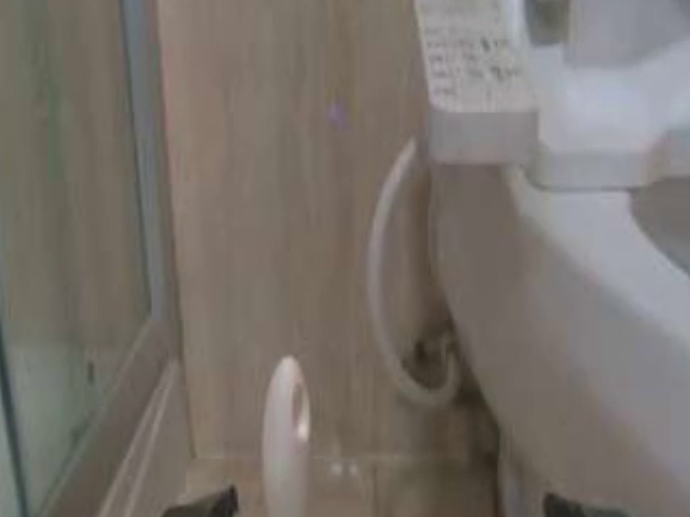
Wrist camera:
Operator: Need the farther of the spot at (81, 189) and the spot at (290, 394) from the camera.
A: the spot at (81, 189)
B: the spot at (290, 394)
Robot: A
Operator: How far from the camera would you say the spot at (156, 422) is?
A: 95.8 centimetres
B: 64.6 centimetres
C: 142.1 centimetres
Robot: A
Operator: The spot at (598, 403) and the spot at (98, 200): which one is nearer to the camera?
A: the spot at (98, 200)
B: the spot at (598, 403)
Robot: B
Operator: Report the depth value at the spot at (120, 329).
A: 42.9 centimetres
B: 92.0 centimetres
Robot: B
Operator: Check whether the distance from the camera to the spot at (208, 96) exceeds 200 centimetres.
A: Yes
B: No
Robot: B
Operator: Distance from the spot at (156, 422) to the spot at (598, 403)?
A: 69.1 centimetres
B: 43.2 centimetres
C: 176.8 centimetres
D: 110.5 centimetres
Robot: A
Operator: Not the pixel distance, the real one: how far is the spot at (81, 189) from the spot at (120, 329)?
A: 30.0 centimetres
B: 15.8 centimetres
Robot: B
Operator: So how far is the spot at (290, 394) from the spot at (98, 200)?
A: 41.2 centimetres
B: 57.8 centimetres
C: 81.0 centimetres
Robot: B
